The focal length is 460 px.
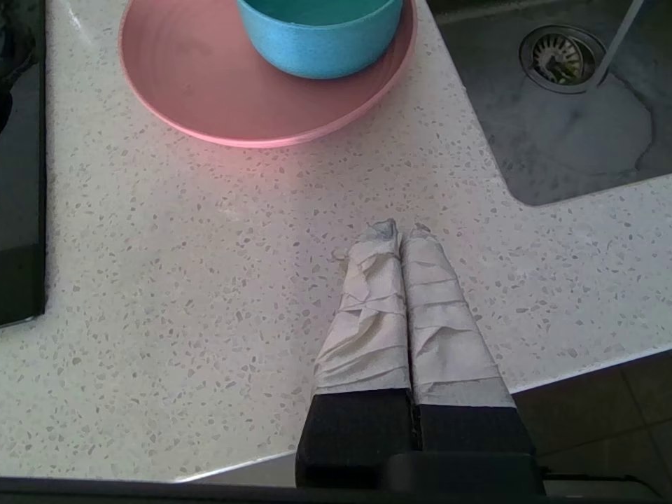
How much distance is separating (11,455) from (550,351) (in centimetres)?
30.3

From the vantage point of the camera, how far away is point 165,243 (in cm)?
28.7

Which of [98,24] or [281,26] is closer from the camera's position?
[281,26]

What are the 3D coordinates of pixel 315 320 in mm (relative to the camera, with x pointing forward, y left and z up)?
(264, 12, -41)

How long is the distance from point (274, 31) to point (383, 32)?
0.07 meters

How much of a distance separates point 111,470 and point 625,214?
33.4cm

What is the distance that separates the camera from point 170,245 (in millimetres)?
287

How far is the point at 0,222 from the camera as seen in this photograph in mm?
292

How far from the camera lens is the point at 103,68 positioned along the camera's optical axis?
0.34 metres

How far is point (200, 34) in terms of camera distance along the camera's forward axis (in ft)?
1.10

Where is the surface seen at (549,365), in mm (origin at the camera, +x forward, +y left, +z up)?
(243, -118, -63)

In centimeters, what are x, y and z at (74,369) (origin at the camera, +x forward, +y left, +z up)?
(26.3, 15.1, -6.9)

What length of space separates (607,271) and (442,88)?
0.534ft

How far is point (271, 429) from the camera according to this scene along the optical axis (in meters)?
0.24

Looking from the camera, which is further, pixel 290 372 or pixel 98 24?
pixel 98 24

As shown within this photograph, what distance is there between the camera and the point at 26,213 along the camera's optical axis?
0.29 meters

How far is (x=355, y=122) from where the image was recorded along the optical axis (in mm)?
311

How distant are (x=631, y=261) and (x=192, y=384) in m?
0.27

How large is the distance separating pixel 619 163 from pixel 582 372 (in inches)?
5.60

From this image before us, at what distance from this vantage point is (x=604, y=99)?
12.08 inches
